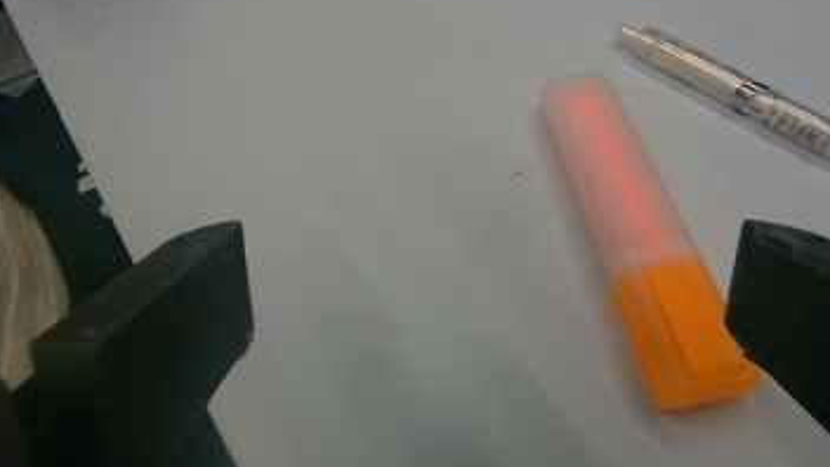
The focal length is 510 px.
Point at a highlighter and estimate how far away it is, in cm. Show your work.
Pixel: (637, 237)
Opposite edges: (554, 84), (714, 402)
Size in the image = √((714 − 554)² + (402 − 84)²) = 356 px
Real size ≈ 11.4 cm
Distance from the camera = focal length × real size / size in the image = 510 × 11.4 / 356 = 16.3 cm
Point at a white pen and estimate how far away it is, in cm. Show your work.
Pixel: (793, 123)
Opposite edges: (775, 134), (792, 100)
Size in the image = √((792 − 775)² + (134 − 100)²) = 38 px
Real size ≈ 1.3 cm
Distance from the camera = focal length × real size / size in the image = 510 × 1.3 / 38 = 17.4 cm
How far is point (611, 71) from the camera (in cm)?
20.7
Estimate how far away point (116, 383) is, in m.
0.06
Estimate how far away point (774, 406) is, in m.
0.14
